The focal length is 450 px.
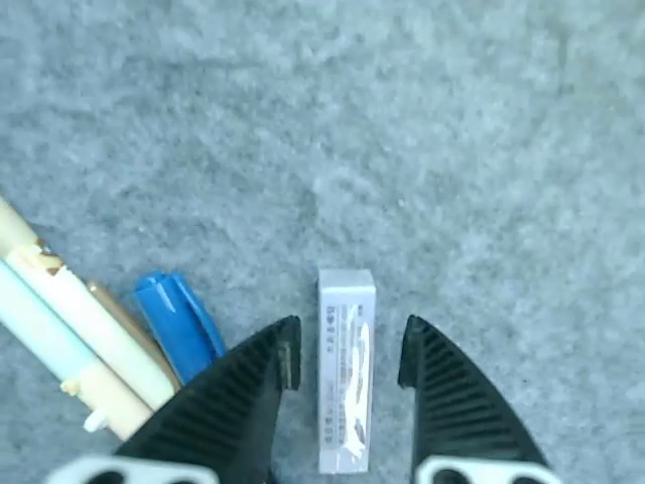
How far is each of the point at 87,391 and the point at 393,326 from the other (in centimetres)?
9.4

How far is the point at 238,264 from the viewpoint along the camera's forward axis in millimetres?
136

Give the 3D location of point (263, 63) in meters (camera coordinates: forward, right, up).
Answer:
(0.122, -0.019, 0.048)

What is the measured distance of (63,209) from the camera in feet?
0.434

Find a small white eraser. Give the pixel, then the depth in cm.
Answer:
(346, 388), 13.1 cm

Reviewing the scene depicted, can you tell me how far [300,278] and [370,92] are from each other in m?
0.057

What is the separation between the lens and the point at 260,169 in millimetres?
129

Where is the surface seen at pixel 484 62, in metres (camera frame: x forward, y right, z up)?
(0.123, 0.040, 0.049)

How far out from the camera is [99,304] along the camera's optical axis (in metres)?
0.137

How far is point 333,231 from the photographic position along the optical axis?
134 mm

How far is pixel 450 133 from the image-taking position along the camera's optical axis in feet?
0.418

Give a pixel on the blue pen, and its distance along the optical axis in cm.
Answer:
(181,328), 13.4 cm

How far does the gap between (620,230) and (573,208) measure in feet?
0.053

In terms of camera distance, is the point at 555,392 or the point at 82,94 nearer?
the point at 82,94

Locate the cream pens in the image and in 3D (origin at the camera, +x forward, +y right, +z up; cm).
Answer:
(71, 322), at (13.4, -7.8, -2.3)

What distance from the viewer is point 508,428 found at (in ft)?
0.280

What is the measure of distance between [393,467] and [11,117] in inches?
6.25

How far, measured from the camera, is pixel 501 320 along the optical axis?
142mm
